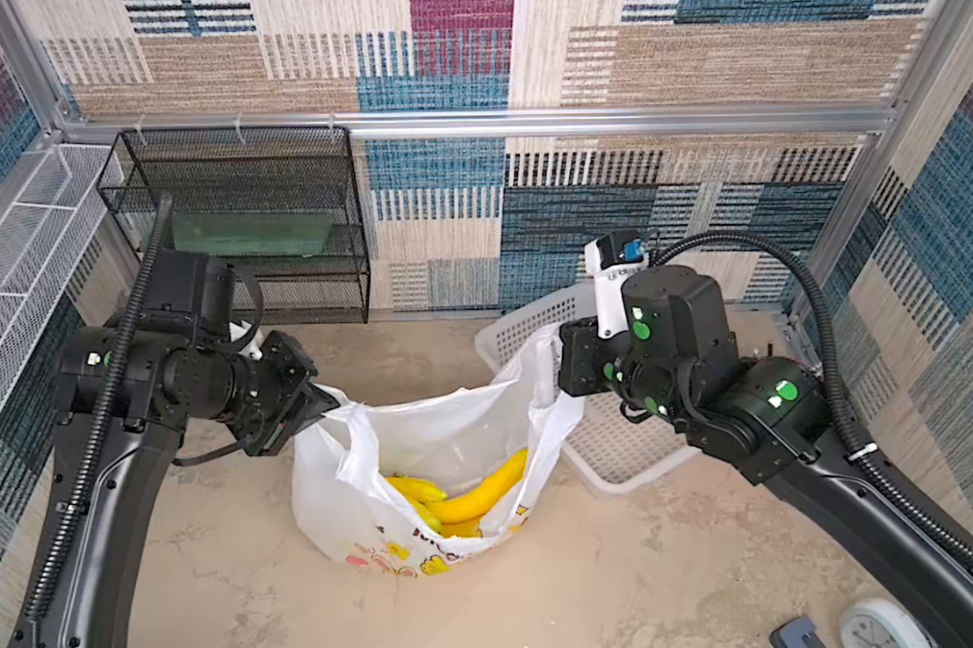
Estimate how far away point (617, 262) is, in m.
0.581
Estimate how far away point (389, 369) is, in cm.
117.7
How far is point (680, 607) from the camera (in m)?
0.893
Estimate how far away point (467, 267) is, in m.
1.200
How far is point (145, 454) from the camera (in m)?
0.428
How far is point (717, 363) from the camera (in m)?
0.498
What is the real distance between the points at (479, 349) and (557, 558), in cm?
33.4
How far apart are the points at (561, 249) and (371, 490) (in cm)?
64.3
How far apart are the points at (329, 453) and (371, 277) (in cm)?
52.8
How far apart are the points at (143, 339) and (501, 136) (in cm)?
71.4
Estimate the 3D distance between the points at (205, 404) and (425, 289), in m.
0.778
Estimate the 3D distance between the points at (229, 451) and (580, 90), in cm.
72.2
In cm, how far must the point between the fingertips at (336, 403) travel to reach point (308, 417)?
6.5
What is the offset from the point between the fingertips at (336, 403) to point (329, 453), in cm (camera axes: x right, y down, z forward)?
-1.6, 5.6, 4.5
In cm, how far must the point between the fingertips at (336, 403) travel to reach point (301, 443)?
8.2
